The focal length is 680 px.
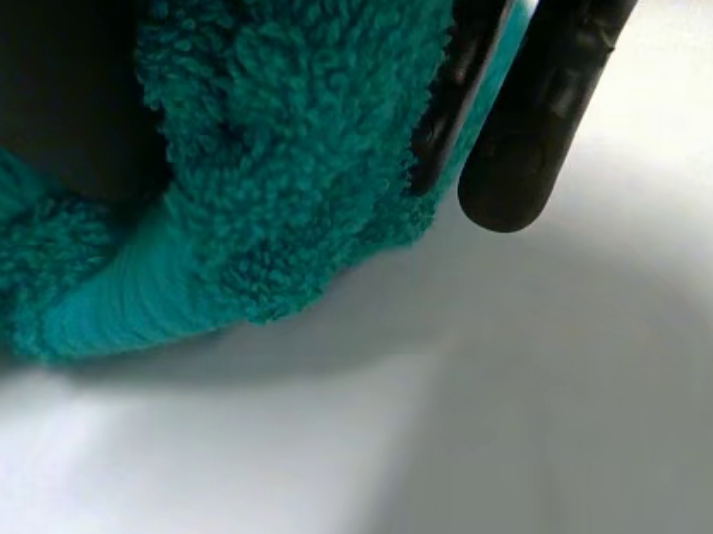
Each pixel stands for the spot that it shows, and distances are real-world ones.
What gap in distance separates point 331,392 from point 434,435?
0.02 metres

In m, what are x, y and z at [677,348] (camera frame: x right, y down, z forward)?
(0.061, 0.015, 0.137)

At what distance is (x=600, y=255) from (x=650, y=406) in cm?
5.0

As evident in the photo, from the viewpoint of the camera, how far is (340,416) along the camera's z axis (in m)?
0.12

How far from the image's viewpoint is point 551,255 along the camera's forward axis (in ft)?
0.54

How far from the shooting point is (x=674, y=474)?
0.364ft

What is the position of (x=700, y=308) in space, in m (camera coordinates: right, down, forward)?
(0.071, 0.008, 0.147)

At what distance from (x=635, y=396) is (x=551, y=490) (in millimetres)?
28

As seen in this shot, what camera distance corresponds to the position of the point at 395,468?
0.11 m

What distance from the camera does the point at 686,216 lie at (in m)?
0.18

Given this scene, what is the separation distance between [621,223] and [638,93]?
0.11 metres

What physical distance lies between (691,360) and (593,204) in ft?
0.21

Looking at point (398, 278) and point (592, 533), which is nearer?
point (592, 533)

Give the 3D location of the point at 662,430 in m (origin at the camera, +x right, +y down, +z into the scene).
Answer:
(0.050, 0.027, 0.119)

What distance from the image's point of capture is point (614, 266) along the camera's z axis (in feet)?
0.53

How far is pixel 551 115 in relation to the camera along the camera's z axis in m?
0.12

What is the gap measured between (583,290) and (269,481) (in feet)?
0.27

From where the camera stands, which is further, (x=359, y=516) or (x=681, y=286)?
(x=681, y=286)

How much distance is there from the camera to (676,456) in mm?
114

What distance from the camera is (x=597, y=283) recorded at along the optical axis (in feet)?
0.51
